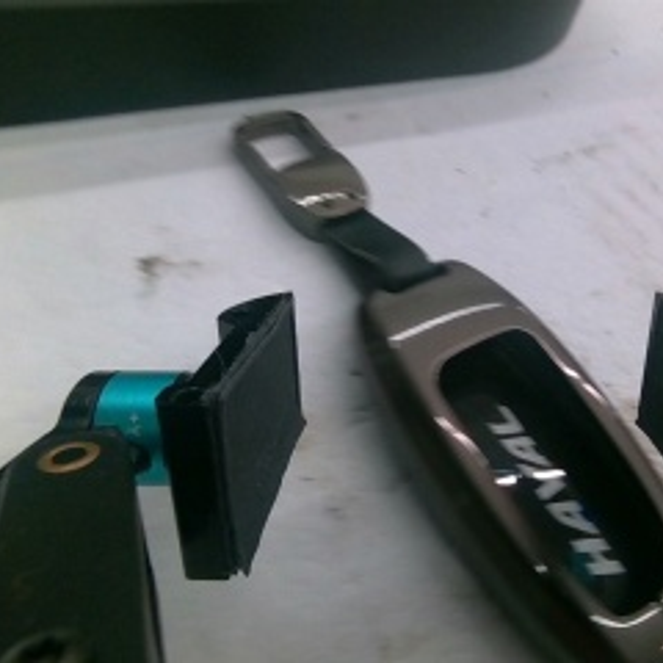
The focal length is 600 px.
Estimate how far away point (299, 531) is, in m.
0.110
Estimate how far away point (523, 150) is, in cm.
18.5
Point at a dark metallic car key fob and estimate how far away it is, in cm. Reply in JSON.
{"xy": [556, 509], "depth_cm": 10.5}
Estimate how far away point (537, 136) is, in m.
0.190
